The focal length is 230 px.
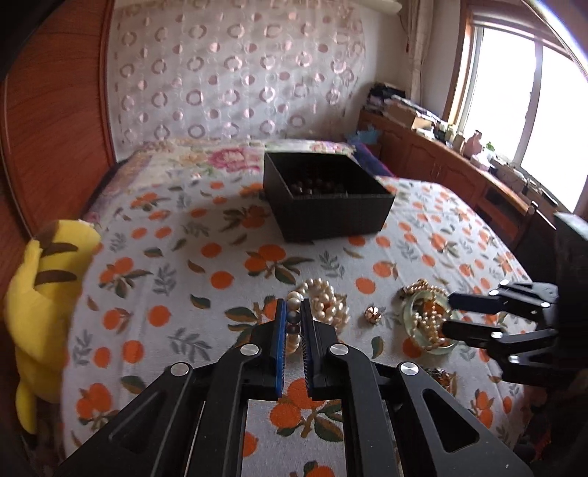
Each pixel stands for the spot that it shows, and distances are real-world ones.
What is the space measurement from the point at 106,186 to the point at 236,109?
56.41 inches

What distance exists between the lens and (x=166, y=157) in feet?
3.146

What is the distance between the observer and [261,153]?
44.34 inches

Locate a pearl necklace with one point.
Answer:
[325, 303]

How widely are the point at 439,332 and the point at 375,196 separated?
15.7 centimetres

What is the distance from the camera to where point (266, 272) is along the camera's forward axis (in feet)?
0.694

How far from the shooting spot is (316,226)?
0.772 ft

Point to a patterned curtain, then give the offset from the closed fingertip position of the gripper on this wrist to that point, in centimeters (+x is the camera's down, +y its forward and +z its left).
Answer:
(239, 73), offset (-153.6, 132.3, 46.2)

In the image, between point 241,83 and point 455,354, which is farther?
point 241,83

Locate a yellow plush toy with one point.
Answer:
(44,294)

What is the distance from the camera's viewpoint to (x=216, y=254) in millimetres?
219

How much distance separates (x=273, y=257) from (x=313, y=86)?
2.110 meters

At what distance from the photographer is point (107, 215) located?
52.9 centimetres

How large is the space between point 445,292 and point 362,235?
0.409 ft

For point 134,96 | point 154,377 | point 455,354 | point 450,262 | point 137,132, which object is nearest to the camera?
point 154,377

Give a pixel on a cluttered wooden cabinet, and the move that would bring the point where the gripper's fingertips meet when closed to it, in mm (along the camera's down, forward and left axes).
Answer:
(459, 161), offset (-605, 960, -1077)

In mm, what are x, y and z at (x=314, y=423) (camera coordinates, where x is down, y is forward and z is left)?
(117, 119, -14)

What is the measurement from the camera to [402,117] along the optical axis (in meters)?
1.489

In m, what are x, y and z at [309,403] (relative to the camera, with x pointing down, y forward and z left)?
(0.106, 0.130, -0.011)

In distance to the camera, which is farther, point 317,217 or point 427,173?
point 427,173

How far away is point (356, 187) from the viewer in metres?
0.305
